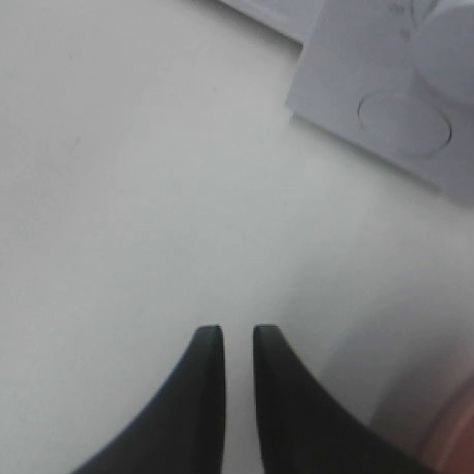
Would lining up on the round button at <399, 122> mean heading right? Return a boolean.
true
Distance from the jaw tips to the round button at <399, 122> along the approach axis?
3.4 in
